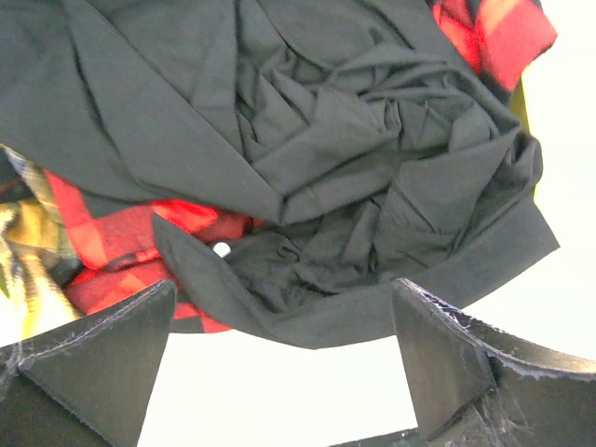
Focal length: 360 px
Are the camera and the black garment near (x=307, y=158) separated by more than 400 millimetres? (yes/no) no
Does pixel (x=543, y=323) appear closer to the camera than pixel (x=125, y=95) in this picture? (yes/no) no
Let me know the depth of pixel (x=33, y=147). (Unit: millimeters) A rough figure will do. 219 millimetres
